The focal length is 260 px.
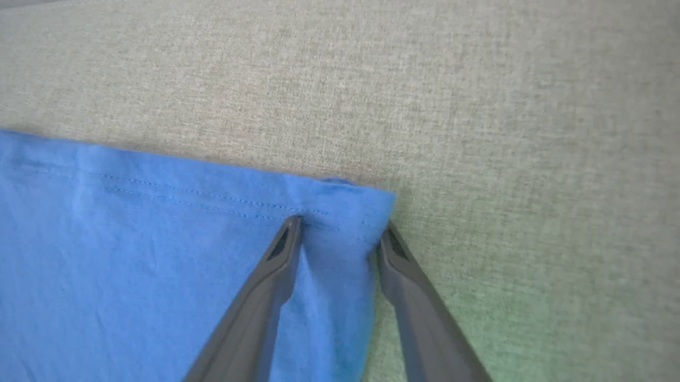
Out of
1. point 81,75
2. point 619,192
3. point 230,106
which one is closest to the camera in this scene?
point 619,192

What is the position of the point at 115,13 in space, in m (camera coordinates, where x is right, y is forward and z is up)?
(-0.137, 0.152, 0.109)

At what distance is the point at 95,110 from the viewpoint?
0.148 m

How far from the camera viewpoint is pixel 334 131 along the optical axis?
0.375 ft

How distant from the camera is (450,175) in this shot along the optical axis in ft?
0.335

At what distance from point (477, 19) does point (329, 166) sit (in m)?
0.085

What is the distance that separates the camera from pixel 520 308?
0.094 meters

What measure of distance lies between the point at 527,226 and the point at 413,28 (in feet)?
0.300

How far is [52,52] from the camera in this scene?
16.1cm

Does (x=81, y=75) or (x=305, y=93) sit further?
(x=81, y=75)

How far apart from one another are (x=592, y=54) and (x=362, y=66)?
88 millimetres

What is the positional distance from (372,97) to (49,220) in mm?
194

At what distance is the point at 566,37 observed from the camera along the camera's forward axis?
95 mm

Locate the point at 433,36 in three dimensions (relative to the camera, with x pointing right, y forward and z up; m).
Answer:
(0.040, 0.107, 0.064)

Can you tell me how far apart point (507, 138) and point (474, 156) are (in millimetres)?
13

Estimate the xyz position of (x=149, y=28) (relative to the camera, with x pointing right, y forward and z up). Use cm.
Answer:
(-10.8, 14.4, 9.2)

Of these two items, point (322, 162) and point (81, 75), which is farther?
point (81, 75)

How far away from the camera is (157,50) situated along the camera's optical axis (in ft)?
0.463

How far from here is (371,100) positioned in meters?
0.111

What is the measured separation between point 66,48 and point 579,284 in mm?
299

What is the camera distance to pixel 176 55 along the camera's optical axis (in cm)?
13.8

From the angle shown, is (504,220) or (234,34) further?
(234,34)

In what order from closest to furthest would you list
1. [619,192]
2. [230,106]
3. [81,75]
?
[619,192] → [230,106] → [81,75]
